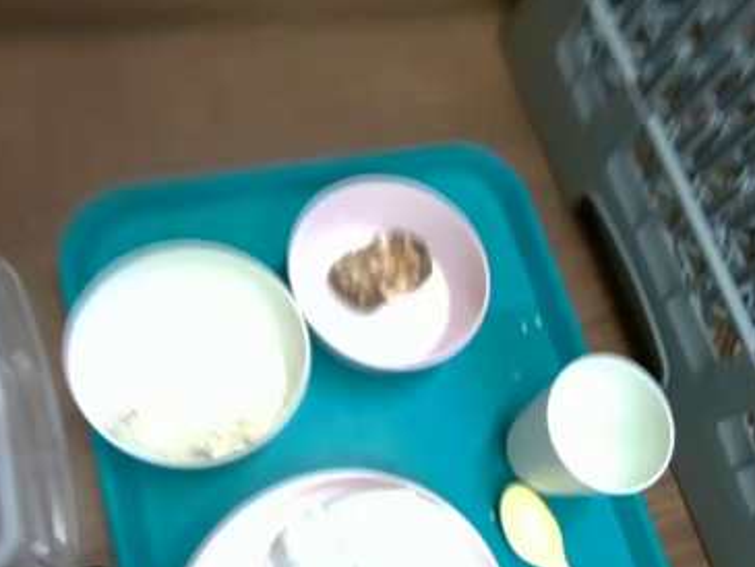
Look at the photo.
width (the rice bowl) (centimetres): 12
